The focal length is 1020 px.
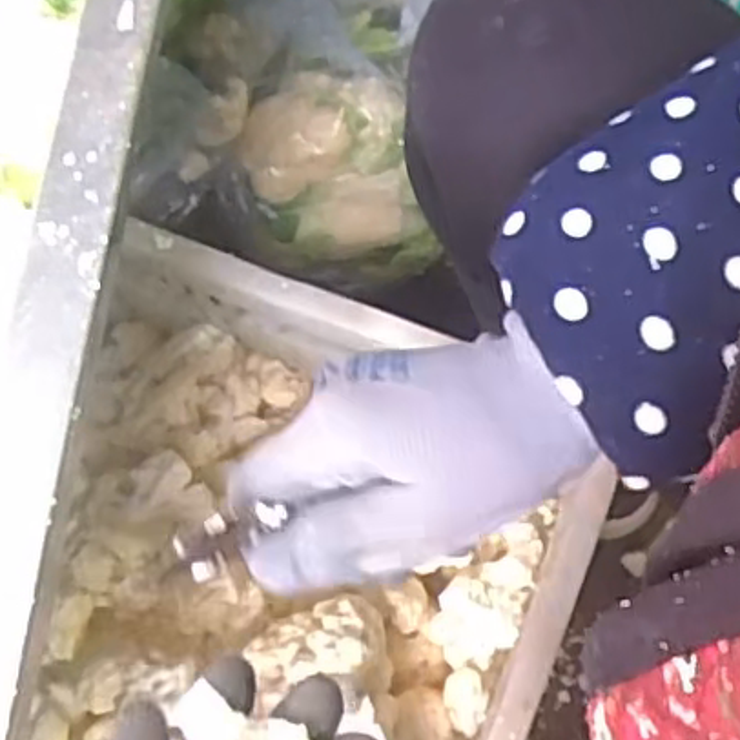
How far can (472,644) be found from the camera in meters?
0.54

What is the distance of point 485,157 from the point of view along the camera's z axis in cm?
38.4

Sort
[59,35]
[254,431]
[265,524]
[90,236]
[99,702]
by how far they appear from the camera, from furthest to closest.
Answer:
1. [254,431]
2. [99,702]
3. [59,35]
4. [90,236]
5. [265,524]

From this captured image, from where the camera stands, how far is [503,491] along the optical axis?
0.994 feet

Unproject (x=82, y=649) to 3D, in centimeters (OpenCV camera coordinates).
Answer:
(-14.5, 14.0, 53.9)

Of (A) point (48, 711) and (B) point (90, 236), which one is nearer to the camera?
(B) point (90, 236)

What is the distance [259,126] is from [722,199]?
460 millimetres

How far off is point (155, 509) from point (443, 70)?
0.884 ft

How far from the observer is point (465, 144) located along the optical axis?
38.3cm

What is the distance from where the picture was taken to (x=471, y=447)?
29.8 cm

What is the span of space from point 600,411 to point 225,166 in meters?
0.48

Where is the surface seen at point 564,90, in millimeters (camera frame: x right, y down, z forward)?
(69, -99, 353)

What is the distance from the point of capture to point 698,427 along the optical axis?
11.45 inches

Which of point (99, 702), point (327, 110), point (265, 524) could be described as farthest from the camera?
point (327, 110)

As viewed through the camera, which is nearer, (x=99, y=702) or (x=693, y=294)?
(x=693, y=294)

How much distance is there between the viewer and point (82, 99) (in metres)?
0.39

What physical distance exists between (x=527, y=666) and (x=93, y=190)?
0.27 meters

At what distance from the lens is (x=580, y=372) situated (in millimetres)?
288

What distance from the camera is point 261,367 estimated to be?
0.61 m

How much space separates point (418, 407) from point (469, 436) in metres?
0.02

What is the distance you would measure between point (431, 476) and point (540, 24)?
0.537 feet

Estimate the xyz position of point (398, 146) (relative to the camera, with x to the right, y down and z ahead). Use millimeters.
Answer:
(20, -160, 720)
